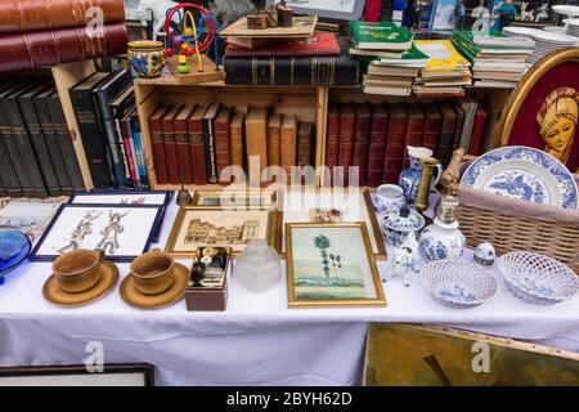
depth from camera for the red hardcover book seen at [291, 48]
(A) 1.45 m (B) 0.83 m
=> A
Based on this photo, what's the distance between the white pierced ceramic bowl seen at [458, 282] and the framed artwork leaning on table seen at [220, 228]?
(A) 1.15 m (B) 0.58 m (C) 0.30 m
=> B
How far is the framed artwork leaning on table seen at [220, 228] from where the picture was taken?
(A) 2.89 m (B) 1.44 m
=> B
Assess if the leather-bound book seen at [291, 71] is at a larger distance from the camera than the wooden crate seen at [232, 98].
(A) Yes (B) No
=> B
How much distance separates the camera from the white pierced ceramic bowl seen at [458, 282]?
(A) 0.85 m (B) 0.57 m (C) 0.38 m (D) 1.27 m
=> D
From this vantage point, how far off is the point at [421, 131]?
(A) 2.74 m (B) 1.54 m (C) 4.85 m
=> B
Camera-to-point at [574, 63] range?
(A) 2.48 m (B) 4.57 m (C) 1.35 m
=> C
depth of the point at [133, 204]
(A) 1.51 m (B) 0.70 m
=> A
